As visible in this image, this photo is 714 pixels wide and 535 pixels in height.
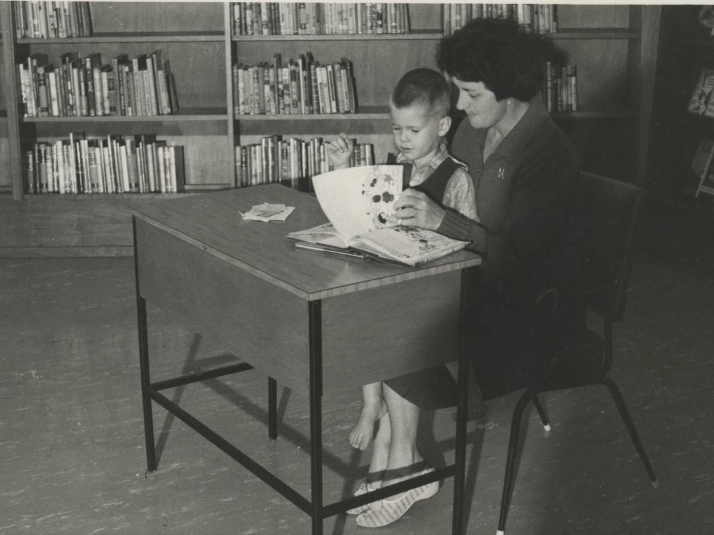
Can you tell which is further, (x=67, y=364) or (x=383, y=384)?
(x=67, y=364)

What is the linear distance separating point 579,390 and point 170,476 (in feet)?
4.49

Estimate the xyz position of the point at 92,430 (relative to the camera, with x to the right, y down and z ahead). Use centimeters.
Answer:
(-79, 49, 291)

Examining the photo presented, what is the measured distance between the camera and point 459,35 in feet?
8.25

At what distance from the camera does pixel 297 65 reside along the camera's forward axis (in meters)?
4.53

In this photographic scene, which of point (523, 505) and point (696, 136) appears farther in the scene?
point (696, 136)

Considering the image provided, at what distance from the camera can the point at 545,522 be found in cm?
242

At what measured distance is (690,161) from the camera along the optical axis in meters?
4.52

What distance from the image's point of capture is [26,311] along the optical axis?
3.89 meters

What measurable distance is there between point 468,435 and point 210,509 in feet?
2.69

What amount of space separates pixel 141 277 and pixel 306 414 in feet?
2.42

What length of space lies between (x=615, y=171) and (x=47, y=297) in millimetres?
2668

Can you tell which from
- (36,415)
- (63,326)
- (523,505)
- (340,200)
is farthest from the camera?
(63,326)

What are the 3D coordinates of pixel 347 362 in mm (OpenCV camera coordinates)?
(-20, 194, 1990)

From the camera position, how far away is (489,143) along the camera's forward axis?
2.63m

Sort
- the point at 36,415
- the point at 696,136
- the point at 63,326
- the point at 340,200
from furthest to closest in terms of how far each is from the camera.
the point at 696,136 → the point at 63,326 → the point at 36,415 → the point at 340,200

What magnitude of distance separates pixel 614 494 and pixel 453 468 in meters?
0.56

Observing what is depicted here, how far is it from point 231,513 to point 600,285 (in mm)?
1082

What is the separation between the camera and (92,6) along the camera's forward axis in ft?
15.3

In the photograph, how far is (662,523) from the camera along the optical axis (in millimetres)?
2400

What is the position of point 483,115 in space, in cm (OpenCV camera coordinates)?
(33, -39, 252)

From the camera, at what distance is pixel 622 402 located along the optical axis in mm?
2436
